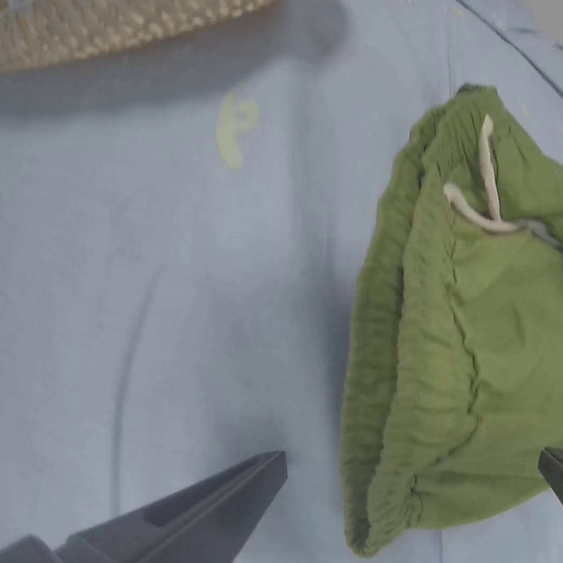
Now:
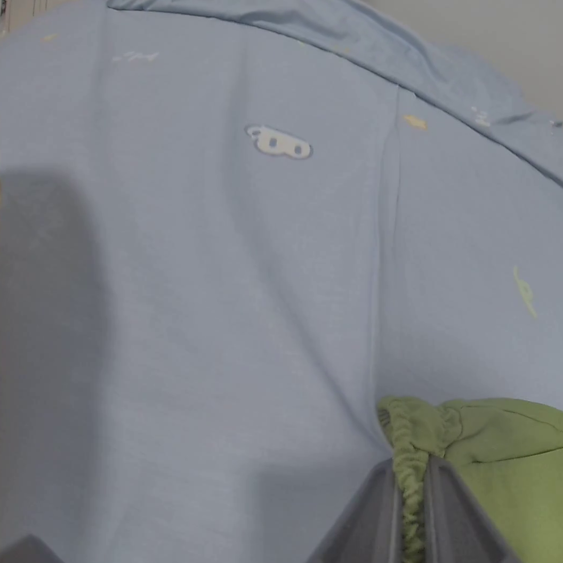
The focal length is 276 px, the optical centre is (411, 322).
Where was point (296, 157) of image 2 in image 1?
[406, 3]
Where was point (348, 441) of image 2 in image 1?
[451, 92]
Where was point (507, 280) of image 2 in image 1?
[514, 97]
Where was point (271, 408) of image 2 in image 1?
[421, 66]
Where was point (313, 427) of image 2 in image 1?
[437, 80]
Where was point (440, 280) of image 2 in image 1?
[480, 74]
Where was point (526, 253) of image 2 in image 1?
[525, 97]
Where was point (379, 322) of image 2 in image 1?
[457, 70]
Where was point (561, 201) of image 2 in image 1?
[553, 96]
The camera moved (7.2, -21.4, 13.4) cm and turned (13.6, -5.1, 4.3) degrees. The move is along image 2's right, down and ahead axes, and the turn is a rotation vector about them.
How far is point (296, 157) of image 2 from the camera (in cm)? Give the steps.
Match in image 1: (406, 3)
Lens distortion: too large to triangulate
Depth by eye ≈ 16.9 cm
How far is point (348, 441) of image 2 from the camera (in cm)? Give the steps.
Match in image 1: (451, 92)
Lens distortion: too large to triangulate
Depth by eye ≈ 11.6 cm
